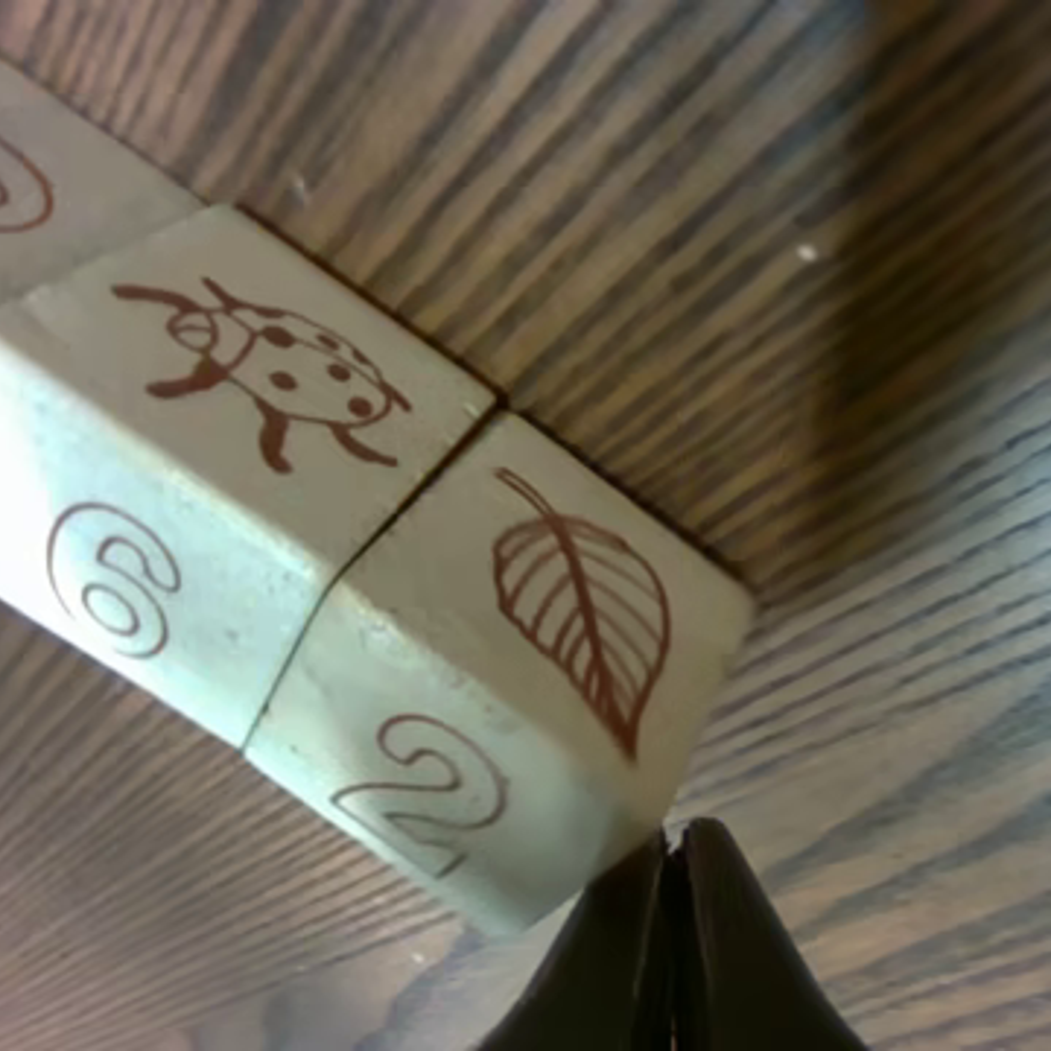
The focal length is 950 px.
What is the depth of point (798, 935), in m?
0.128
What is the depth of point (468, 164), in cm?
7.9
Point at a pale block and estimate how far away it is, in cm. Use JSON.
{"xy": [512, 661], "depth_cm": 7.5}
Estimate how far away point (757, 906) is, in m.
0.073
